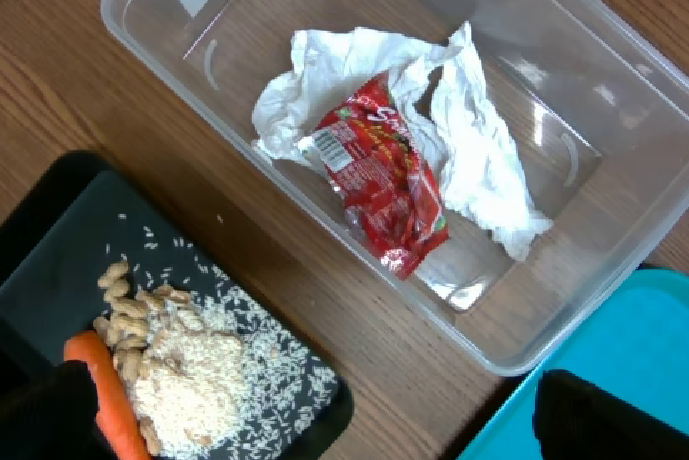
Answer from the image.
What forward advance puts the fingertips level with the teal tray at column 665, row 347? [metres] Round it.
0.19
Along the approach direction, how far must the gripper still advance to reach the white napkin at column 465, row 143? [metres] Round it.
0.24
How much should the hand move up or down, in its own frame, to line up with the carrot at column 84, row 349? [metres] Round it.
0.16 down
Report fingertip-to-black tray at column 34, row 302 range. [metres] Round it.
0.34
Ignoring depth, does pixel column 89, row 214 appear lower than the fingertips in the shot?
no
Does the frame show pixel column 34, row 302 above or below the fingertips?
above
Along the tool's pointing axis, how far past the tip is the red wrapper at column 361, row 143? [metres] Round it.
0.22
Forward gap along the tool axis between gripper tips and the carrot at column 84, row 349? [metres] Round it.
0.19
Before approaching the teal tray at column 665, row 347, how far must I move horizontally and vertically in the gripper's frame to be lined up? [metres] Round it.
0.25 right, then 0.16 down
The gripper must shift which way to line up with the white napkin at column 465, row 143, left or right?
right
